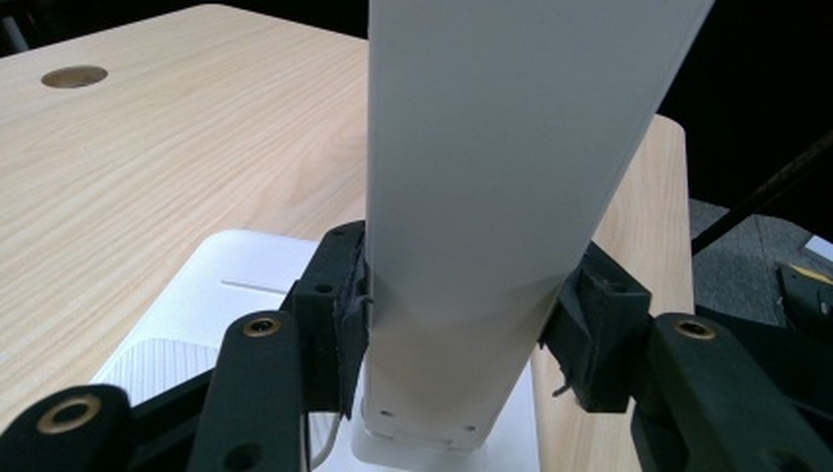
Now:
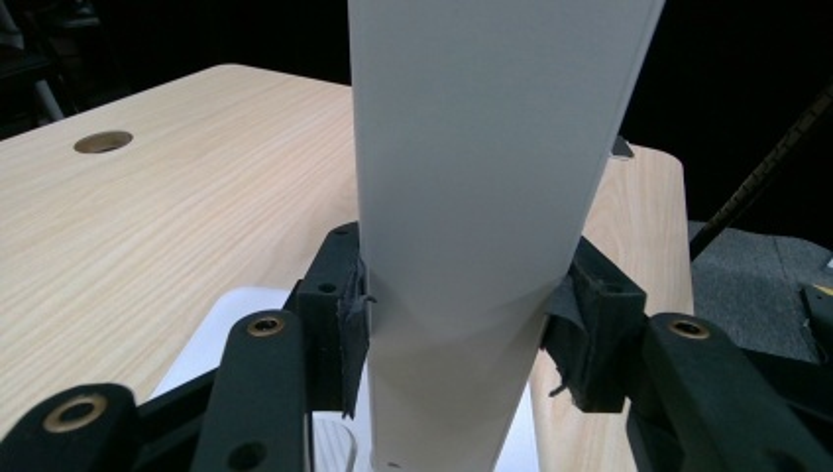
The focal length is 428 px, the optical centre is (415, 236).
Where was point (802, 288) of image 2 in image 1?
[779, 267]
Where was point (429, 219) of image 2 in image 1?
[451, 121]
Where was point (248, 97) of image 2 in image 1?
[234, 39]
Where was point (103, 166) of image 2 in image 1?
[73, 101]
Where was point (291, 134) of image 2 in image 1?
[280, 79]
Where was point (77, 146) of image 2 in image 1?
[45, 79]
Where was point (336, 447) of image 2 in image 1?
hidden
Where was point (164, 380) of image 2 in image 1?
[140, 322]
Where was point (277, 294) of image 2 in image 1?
[264, 238]
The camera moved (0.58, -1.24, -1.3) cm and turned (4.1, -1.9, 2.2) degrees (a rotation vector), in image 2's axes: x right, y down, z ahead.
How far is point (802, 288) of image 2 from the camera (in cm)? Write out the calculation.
In image 1: (779, 267)
Lens distortion: small
Without the rotation = (779, 267) rotated by (-4.1, 1.9, -2.2) degrees = (808, 285)
Shift in x = 808 - 802 = 6 px, too small to triangulate
Depth by eye ~ 116.5 cm
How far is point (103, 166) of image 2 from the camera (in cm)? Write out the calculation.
In image 1: (73, 101)
Lens distortion: small
Without the rotation = (73, 101) rotated by (-4.1, 1.9, -2.2) degrees = (97, 149)
Shift in y = 149 - 166 = -17 px
Pixels from centre = 149 - 236 = -87 px
Depth = (focal length * move down - pixels from centre * move ahead) / shift = (428 * (-1.24) - (-87) * (-1.3)) / (-17) = (-530.72 - 113.1) / (-17) = -643.82 / (-17) = 37.9 cm
